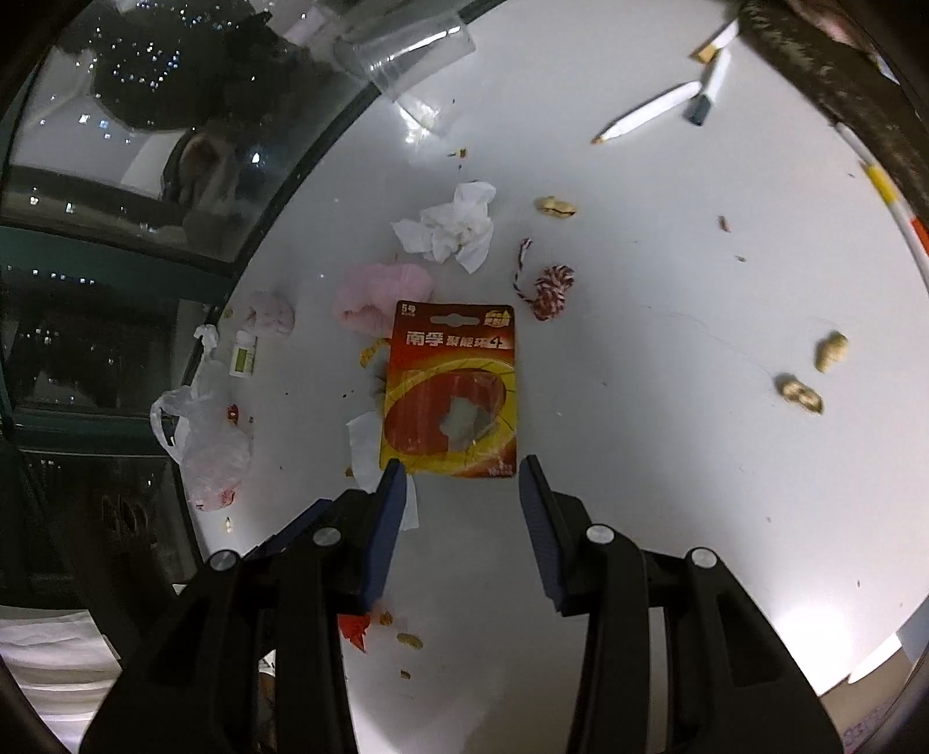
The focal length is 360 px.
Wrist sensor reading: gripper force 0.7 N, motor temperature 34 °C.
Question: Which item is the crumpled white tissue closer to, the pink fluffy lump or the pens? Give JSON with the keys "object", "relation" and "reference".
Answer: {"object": "crumpled white tissue", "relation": "next to", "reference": "pink fluffy lump"}

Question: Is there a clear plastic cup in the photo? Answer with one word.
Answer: Yes

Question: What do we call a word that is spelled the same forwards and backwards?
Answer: A word that reads the same in both directions is called a palindrome.

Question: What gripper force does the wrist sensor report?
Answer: The wrist sensor reports a gripper force of 0.7 N.

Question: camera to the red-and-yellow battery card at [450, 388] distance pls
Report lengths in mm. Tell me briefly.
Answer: Approximately 220 millimeters.

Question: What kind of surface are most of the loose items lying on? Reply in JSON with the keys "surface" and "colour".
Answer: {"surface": "tabletop", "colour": "white"}

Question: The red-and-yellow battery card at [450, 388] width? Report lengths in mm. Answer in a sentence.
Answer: My estimate is 83 millimeters.

